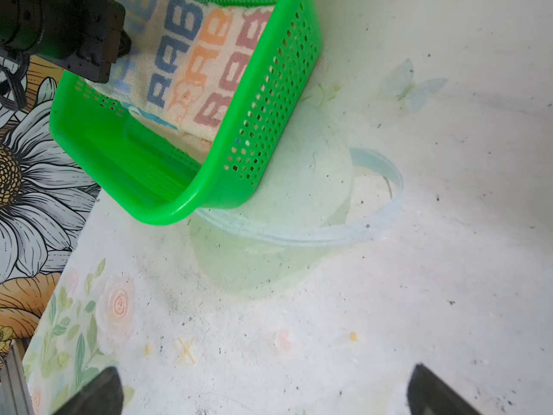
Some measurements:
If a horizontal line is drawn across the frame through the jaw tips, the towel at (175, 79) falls above it.
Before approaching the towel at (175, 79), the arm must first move 97 millimeters to the left and 70 millimeters up.
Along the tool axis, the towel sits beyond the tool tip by 301 millimeters.
